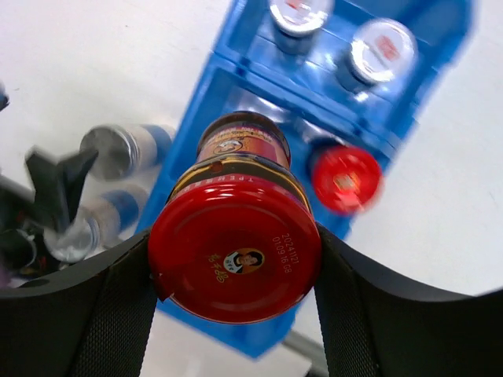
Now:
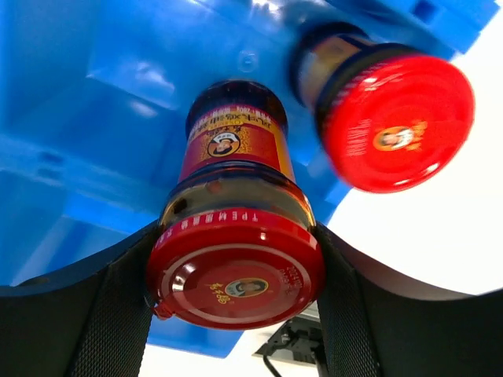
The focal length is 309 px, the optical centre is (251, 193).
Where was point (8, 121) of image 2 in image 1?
[169, 171]
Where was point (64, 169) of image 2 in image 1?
hidden
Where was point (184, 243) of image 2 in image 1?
moved
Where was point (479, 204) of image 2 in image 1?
[459, 272]
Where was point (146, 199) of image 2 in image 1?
hidden
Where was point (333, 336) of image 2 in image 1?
on the gripper
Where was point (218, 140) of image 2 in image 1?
moved
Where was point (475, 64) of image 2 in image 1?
[423, 168]
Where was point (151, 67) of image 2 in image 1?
hidden
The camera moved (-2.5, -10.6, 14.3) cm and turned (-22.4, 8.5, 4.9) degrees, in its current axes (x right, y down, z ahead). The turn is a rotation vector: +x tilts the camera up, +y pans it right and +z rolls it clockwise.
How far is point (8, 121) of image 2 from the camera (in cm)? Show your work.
Same point in image 1: (169, 171)
Lens distortion: small
Corrected for the turn = (169, 171) rotated by (22.4, -8.5, -4.9) degrees = (97, 45)
Parallax in x = 97 - 8 = 89 px
Pixels from centre = 97 - 251 = -154 px
Depth = (focal length * move right - pixels from centre * move ahead) / parallax = (309 * (-2.5) - (-154) * 14.3) / 89 = (-772.5 - (-2202.2)) / 89 = 1429.7 / 89 = 16.1 cm
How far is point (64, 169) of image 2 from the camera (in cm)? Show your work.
Same point in image 1: hidden, so can't triangulate
Estimated depth: about 16.7 cm
